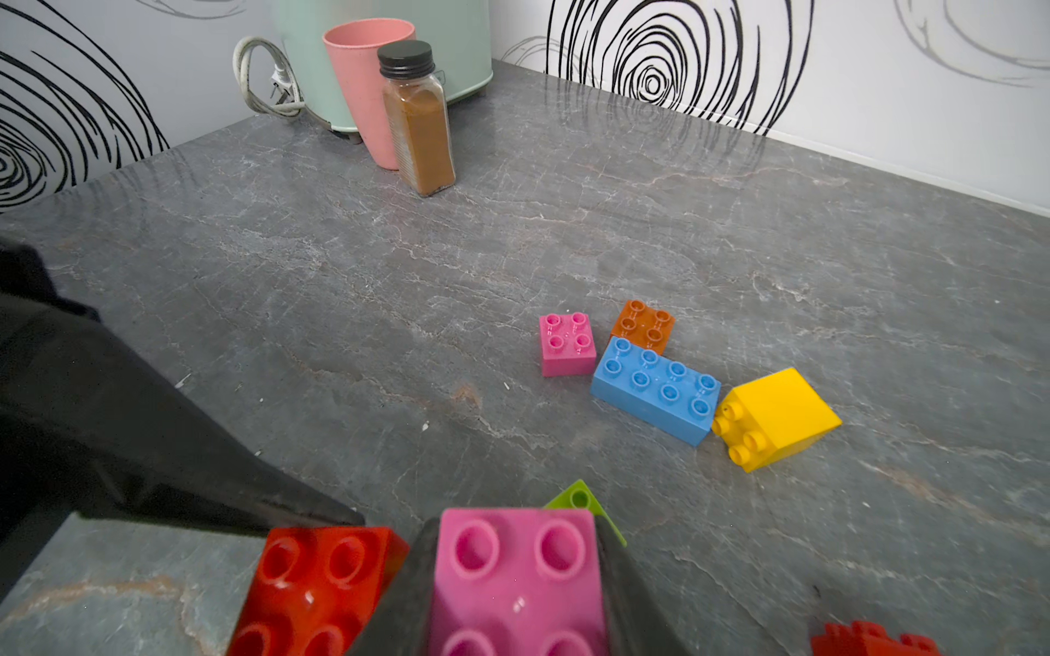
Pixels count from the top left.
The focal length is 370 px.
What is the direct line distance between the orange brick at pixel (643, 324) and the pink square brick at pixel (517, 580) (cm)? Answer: 18.6
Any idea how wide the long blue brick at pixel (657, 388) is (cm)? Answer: 3.5
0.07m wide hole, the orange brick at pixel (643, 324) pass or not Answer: yes
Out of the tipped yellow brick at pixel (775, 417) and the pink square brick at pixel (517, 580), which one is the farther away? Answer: tipped yellow brick
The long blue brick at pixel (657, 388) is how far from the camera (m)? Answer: 0.202
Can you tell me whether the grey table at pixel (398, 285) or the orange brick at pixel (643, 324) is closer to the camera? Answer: orange brick
